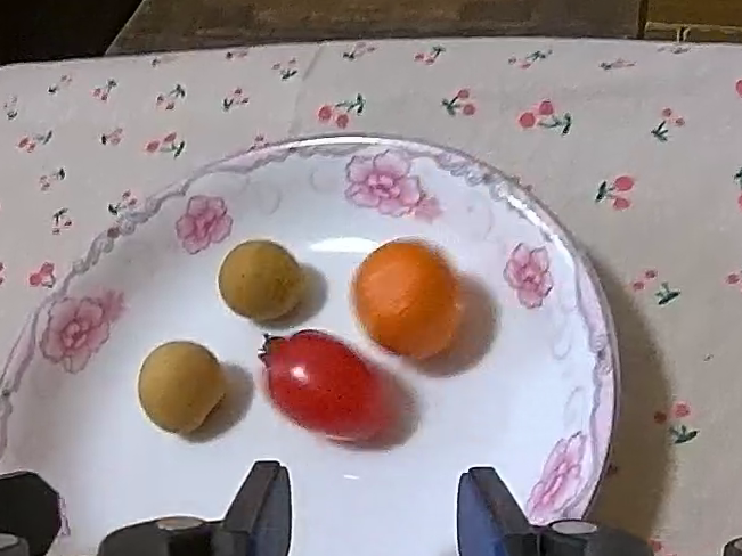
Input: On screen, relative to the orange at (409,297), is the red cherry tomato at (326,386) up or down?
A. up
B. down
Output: B.
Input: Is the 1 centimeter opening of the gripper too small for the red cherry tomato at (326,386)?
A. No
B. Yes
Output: B.
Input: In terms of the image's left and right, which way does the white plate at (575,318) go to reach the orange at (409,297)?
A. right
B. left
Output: B.
